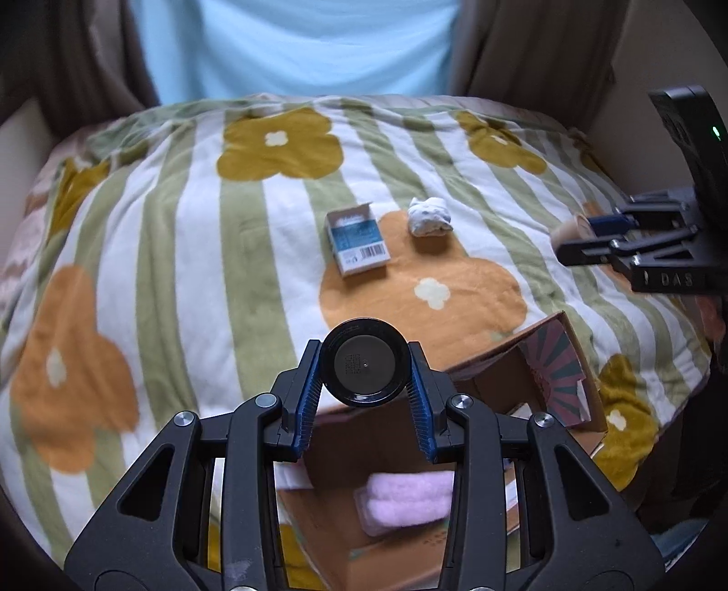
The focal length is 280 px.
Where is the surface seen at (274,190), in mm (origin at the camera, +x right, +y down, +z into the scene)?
(-145, -143, 418)

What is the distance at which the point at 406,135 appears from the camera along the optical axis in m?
0.592

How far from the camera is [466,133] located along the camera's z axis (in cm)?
60.9

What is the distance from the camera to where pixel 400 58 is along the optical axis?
0.781m

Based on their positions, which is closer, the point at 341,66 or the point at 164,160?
the point at 164,160

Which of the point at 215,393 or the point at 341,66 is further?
the point at 341,66

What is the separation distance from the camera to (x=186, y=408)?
10.13 inches

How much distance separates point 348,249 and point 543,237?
363 millimetres

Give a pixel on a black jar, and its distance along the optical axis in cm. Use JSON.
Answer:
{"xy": [364, 362], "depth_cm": 10.4}

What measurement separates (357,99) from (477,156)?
32.3cm

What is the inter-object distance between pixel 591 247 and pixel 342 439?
27.5 cm

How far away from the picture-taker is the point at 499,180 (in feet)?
1.759

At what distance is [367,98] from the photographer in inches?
28.53

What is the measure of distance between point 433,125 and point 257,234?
1.705 feet

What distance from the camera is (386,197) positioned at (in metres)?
0.449

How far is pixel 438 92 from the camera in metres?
0.926

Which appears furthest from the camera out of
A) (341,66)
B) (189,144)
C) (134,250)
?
(341,66)

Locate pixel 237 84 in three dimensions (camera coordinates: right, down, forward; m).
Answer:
(-0.435, -0.662, 0.711)
